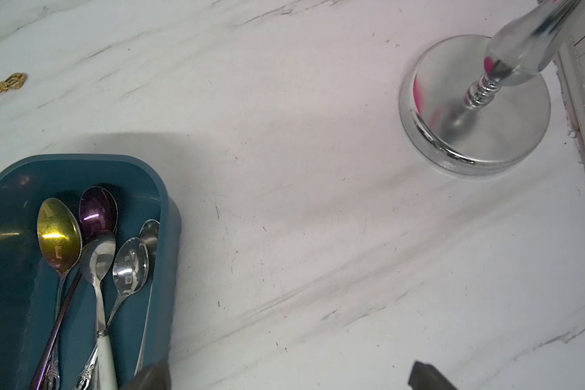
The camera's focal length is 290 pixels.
Please find the distance between the spoon at pixel 59,235 and the gripper's fingertips.
A) 529 mm
B) 153 mm
C) 284 mm
D) 82 mm
-> C
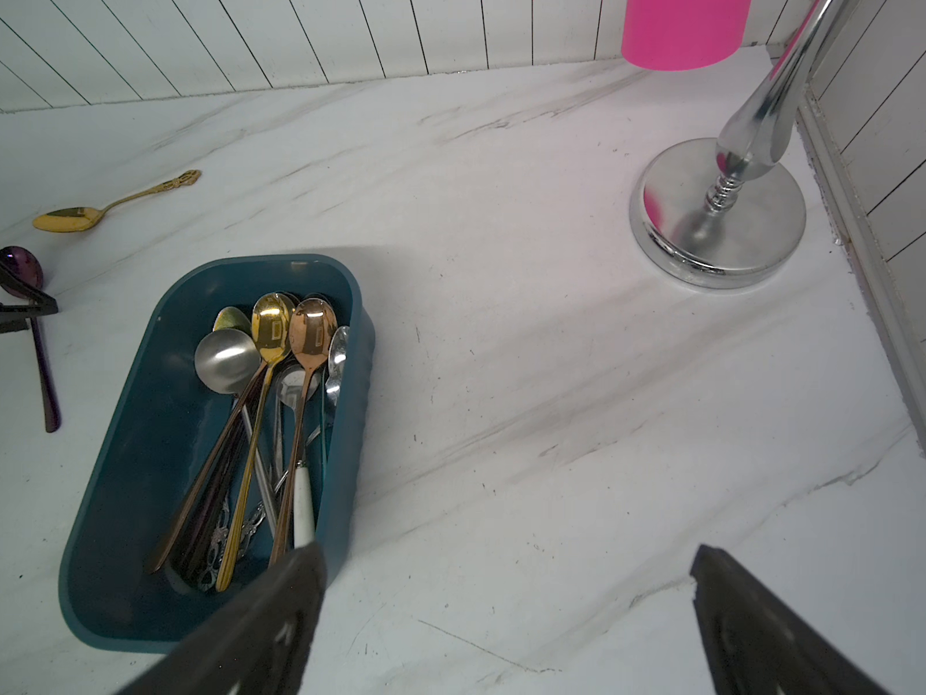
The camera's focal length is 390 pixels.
Please find the distance between the dark teal storage box at pixel 126,611 and the gripper's fingertips.
A) 307 mm
B) 187 mm
-> A
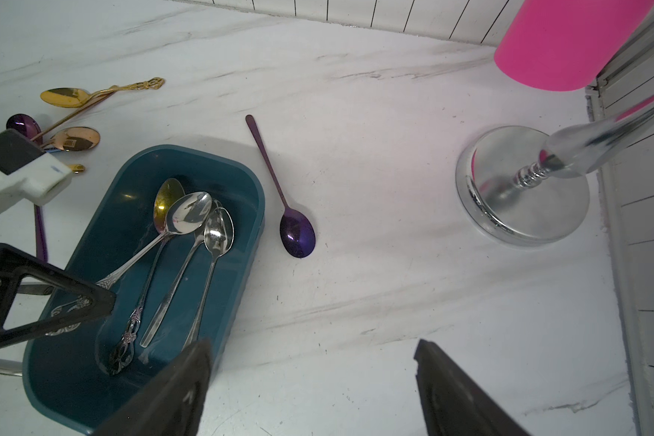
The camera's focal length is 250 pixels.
Please find the distance between the handle at pixel 249,118 and the gripper's fingertips.
A) 1443 mm
B) 160 mm
C) 693 mm
D) 333 mm
-> D
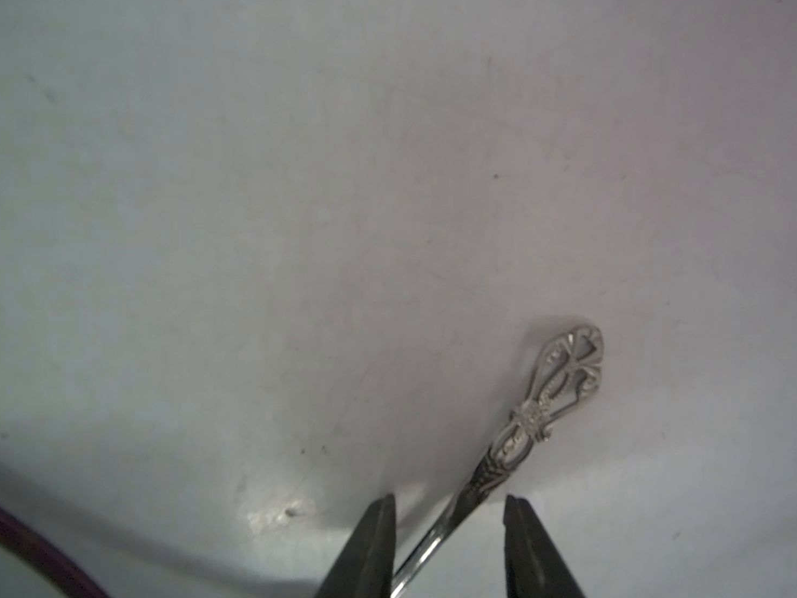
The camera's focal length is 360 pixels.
Please find the distance between the silver spoon at pixel 566,374 and the gripper's fingertips.
A) 95 mm
B) 33 mm
C) 47 mm
D) 67 mm
-> C
